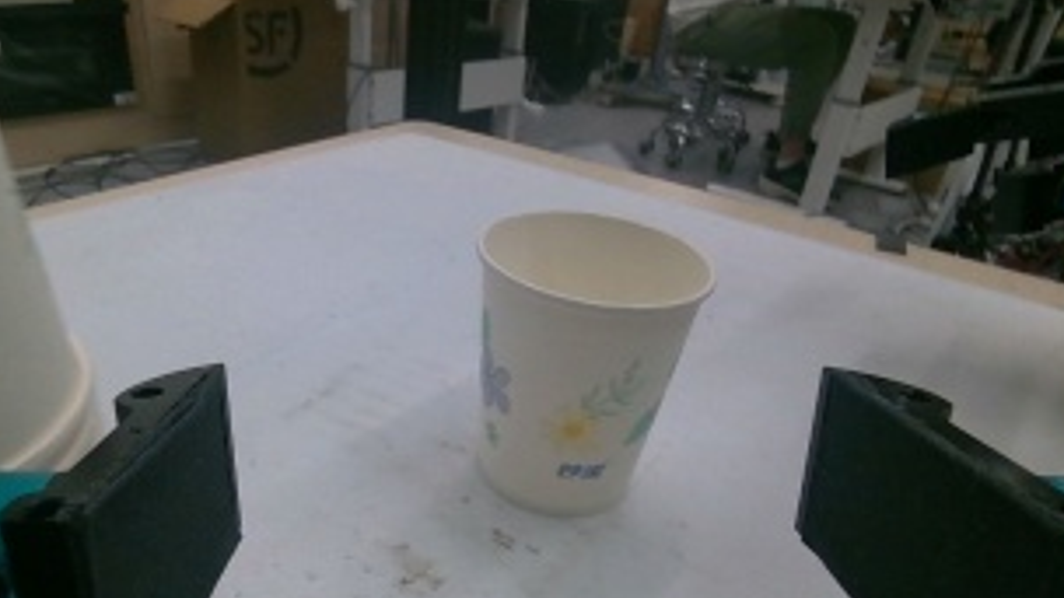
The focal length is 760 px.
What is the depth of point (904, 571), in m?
0.081
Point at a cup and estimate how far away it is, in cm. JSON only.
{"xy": [593, 358], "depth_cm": 20.8}
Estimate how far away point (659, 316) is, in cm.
20.2
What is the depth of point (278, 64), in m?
2.396
